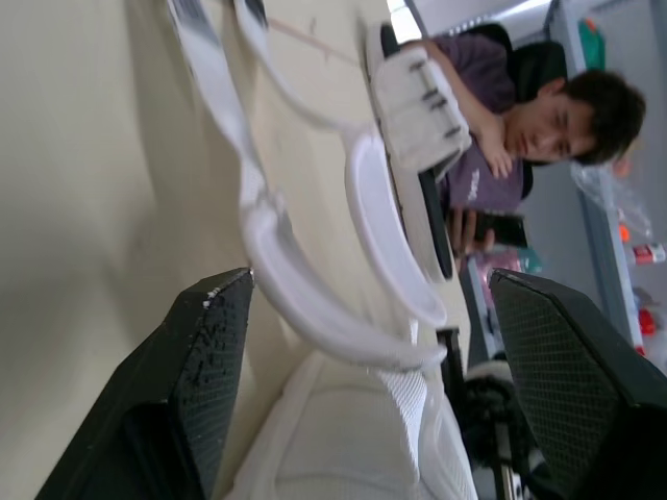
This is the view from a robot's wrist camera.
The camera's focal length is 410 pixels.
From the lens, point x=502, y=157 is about 103.0 cm away.
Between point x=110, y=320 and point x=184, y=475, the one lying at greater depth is point x=110, y=320.
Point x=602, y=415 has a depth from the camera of 6.1 cm.
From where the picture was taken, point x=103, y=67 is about 11.4 cm away.
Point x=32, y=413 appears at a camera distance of 8.1 cm.
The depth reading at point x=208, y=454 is 6.9 cm.
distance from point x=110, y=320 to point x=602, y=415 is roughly 10.3 cm
